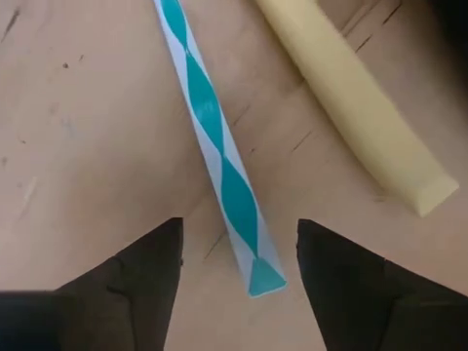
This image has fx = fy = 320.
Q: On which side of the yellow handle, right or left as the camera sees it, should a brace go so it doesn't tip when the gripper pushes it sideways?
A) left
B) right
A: B
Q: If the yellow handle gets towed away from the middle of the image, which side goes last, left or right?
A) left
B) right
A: A
